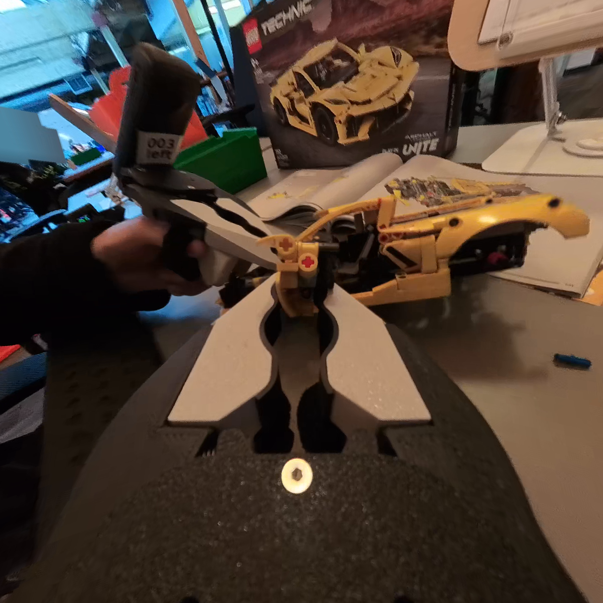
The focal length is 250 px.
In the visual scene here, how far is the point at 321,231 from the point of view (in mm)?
235

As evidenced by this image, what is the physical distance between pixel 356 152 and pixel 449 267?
414 millimetres

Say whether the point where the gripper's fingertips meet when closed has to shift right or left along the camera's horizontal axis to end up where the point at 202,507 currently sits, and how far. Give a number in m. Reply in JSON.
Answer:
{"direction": "left", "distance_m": 0.017}

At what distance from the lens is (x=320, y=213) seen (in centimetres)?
21.0

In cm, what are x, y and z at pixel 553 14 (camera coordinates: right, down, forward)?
(23.1, -26.4, 23.2)

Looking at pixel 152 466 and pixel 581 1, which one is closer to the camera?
pixel 152 466

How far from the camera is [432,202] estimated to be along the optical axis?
1.038 feet

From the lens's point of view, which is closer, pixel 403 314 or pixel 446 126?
pixel 403 314

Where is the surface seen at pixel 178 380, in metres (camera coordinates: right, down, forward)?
(-0.036, 0.023, 0.074)

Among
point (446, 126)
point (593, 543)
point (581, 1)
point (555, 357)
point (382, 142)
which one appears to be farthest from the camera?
point (382, 142)

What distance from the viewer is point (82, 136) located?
3.552m

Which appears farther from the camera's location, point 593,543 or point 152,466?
point 593,543

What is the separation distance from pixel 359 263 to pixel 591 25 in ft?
0.944

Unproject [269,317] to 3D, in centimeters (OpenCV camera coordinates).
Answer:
(-1.3, 0.7, 10.0)

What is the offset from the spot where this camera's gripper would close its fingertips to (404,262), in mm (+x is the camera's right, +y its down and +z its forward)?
(66, -10, 9)

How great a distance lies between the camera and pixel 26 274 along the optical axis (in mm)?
257

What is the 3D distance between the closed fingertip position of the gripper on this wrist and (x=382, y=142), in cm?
42.0

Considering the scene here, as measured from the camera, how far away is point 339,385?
72 millimetres

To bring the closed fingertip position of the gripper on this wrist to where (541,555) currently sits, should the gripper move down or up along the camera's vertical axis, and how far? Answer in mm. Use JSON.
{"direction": "down", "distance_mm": 58}

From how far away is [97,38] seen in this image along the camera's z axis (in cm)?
474.7

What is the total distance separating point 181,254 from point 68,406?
174 mm

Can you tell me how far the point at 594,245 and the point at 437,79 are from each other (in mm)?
299

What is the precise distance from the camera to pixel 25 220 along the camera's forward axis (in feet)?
12.325

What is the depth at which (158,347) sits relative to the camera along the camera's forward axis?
29.0 cm

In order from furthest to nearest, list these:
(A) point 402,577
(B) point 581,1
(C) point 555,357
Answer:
(B) point 581,1
(C) point 555,357
(A) point 402,577

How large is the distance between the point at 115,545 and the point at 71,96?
7381 mm

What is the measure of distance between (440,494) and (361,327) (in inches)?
2.11
